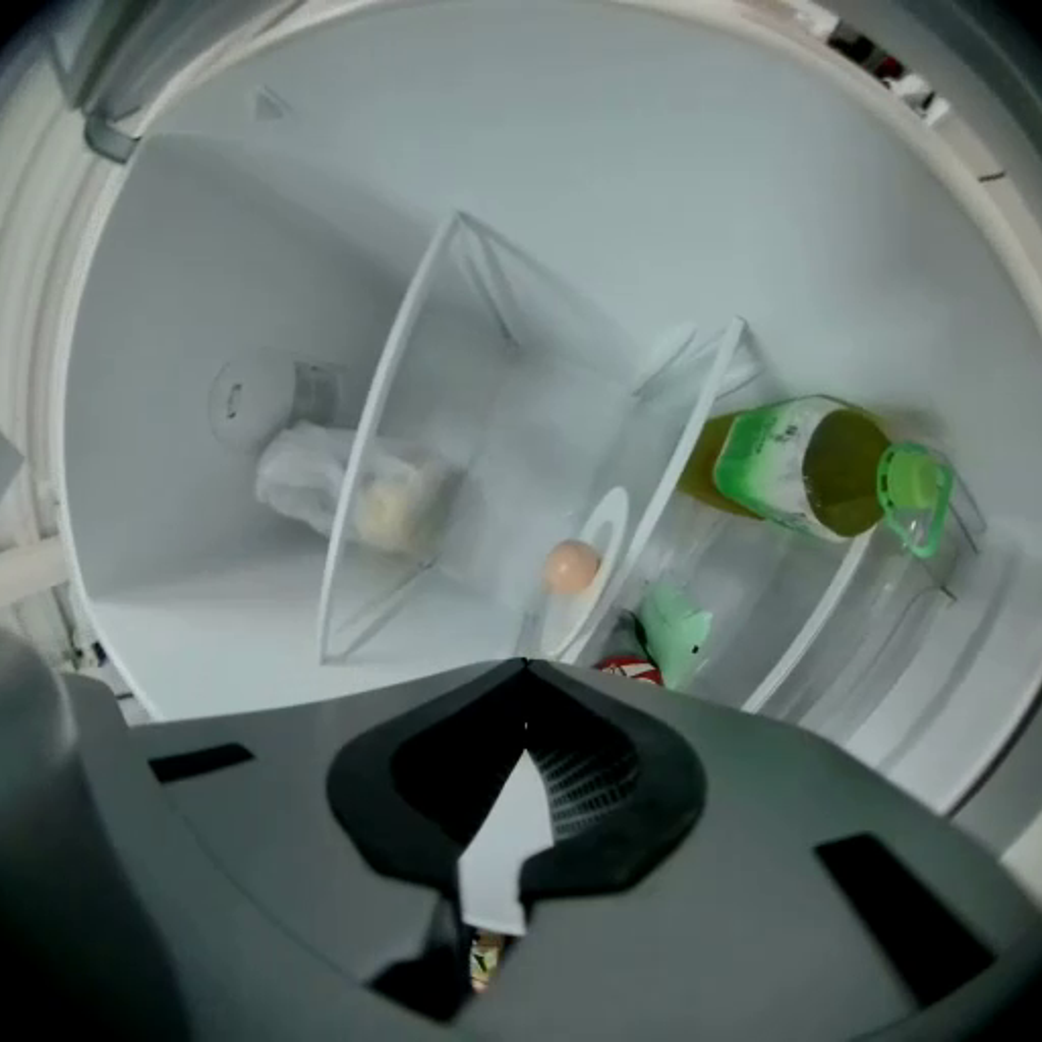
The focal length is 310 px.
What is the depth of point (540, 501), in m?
0.482
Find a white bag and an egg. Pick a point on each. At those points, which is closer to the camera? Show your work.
White bag: pixel (403, 487), depth ≈ 33.2 cm
Egg: pixel (570, 570), depth ≈ 22.7 cm
Compare the depths: 22.7 < 33.2
Closer: egg
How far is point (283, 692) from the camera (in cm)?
20.8
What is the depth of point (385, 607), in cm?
37.8
